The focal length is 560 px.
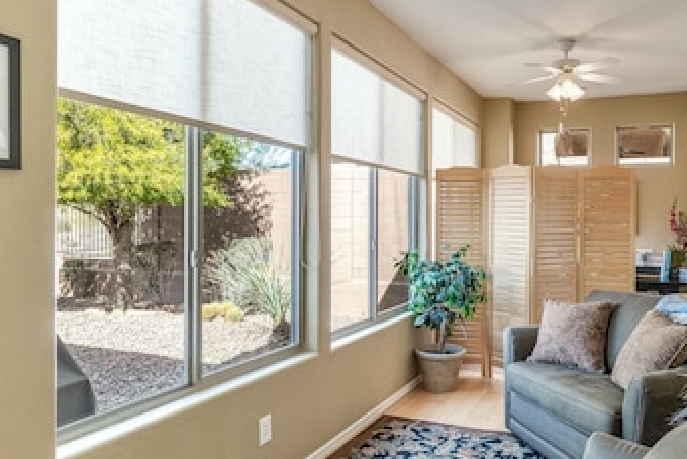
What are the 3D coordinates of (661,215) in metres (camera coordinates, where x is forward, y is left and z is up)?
(5.50, -3.38, 0.15)

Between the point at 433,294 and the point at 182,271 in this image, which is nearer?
the point at 182,271

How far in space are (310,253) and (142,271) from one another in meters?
1.02

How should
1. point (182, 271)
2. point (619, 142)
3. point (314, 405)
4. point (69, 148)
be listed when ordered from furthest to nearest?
point (619, 142), point (314, 405), point (182, 271), point (69, 148)

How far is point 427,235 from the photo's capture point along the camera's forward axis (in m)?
4.86

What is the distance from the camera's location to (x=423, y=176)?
477cm

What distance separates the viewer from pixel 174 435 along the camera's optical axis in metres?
2.27

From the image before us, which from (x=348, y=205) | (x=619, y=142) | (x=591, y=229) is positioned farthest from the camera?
(x=619, y=142)

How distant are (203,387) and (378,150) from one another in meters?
2.08

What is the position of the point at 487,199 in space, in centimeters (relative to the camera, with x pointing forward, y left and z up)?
(489, -131, 27)

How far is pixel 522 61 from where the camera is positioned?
462 centimetres

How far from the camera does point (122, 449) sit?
6.79ft

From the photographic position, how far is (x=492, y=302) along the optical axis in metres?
4.78

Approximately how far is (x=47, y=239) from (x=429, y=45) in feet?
11.6

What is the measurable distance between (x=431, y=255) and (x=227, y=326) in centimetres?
257

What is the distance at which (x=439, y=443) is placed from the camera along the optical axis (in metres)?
3.30

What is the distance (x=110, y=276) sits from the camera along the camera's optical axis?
7.15ft

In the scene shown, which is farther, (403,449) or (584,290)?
(584,290)

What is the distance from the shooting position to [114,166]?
2.19m

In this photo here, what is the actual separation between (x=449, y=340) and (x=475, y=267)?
67 centimetres

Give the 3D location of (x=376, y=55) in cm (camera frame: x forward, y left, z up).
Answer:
(377, -25, 116)

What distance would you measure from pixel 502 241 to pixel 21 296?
12.9 feet
